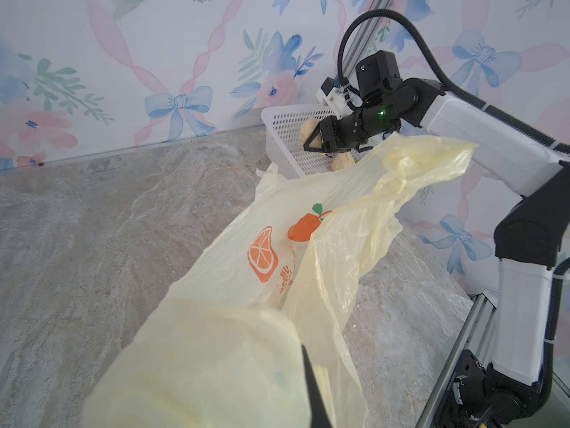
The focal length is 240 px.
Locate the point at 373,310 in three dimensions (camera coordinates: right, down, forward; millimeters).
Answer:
(191, 196, 507)

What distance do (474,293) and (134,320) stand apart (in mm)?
849

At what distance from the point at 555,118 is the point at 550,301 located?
36.9cm

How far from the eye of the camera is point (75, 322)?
33.1 centimetres

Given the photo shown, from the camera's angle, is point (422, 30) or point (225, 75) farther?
point (422, 30)

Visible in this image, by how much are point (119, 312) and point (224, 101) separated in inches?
18.45

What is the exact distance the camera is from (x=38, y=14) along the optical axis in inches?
12.73

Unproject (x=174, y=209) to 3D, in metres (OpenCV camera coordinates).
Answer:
(-0.213, -0.008, 0.469)

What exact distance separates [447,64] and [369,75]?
29.8cm

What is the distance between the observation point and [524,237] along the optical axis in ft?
1.029

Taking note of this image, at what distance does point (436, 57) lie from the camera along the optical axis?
0.589 metres

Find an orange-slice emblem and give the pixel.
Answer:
(262, 255)

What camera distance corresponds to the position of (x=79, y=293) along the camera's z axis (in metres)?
0.350

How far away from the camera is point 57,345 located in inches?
12.35

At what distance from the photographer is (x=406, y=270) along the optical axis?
1.982 feet

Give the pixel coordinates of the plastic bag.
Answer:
[238,334]

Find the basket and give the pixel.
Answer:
(286, 122)

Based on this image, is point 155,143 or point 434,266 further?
point 434,266

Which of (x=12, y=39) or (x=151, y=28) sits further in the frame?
(x=151, y=28)

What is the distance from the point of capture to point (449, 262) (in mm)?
711

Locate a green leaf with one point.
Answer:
(317, 209)
